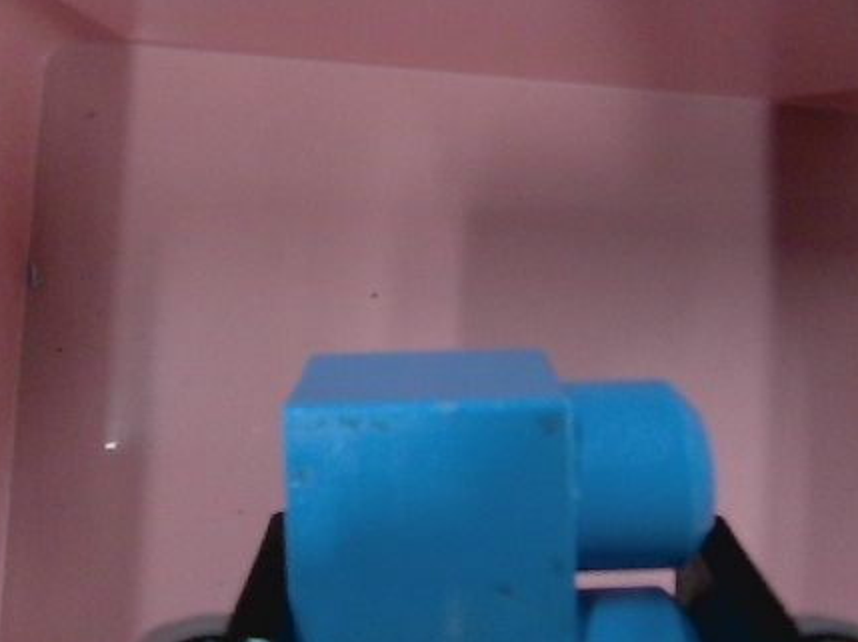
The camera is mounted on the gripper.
Prompt: What is the two-direction offset between the gripper axis and the box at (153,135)?
A. 9.1 cm left / 7.0 cm down
B. 9.1 cm right / 7.0 cm down
C. 9.1 cm left / 7.0 cm up
D. 9.1 cm right / 7.0 cm up
Response: C

Prompt: How far off is the box from whoever took this picture?
A. 14.6 cm
B. 25.5 cm
C. 44.4 cm
D. 77.6 cm
Response: B

